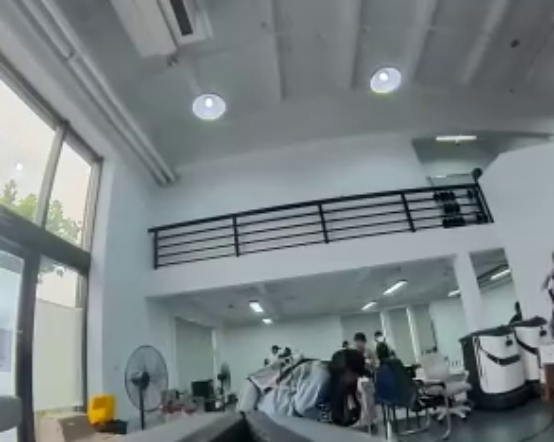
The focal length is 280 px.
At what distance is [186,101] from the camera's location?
489.0 cm

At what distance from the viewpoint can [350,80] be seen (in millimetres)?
5139

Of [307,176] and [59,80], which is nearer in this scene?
[59,80]

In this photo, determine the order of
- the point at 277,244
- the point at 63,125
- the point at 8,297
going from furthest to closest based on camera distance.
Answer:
the point at 277,244 > the point at 63,125 > the point at 8,297

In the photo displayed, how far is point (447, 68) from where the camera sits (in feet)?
15.965

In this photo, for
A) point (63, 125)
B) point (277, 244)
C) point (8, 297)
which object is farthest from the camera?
point (277, 244)

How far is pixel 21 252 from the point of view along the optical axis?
2.190m

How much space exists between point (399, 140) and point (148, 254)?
4843mm

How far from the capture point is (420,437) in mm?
2284

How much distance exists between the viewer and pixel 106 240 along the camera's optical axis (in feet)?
10.937

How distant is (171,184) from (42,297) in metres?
3.221

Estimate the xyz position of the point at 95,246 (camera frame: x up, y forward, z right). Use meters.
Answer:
(-0.265, 3.284, -2.363)

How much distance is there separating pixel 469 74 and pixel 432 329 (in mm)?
5857

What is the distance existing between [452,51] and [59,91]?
6107 mm

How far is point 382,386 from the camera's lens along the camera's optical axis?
9.315ft

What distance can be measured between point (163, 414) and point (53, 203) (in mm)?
3190

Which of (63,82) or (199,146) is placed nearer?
(63,82)

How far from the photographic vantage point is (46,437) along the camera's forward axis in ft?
5.136

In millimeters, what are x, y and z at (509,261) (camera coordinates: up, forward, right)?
(-480, 3751, 3591)

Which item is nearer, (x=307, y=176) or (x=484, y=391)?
(x=484, y=391)

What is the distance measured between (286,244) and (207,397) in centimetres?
328.1

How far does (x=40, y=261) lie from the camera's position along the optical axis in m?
2.422

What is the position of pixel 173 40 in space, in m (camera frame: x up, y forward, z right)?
(2.325, 3.263, -1.245)
